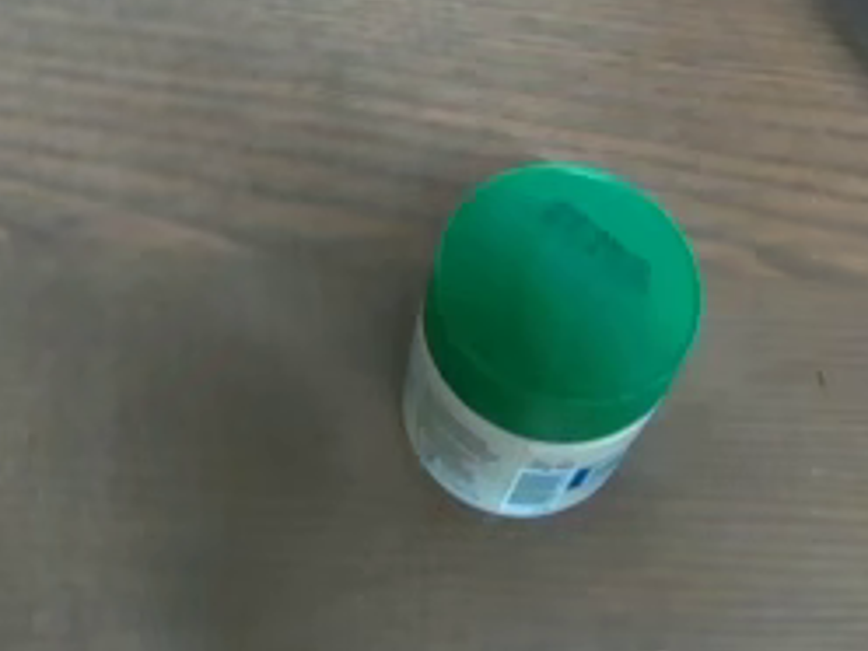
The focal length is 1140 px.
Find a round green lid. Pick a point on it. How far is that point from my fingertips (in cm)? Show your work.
Where the fingertips would meet: at (474, 564), depth ≈ 9.5 cm
Round green lid: at (565, 285), depth ≈ 27.0 cm
Forward = object depth - fingertip depth = 27.0 - 9.5 = 17.5 cm
Right of the fingertips ≈ 2.0 cm
Down from the fingertips ≈ -0.5 cm
Distance = sqrt(forward^2 + right^2 + down^2) = sqrt(17.5^2 + 2.0^2 + (-0.5)^2) = 17.6 cm
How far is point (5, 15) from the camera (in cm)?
39.9
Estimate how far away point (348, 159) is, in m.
0.384
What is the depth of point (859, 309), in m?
0.379
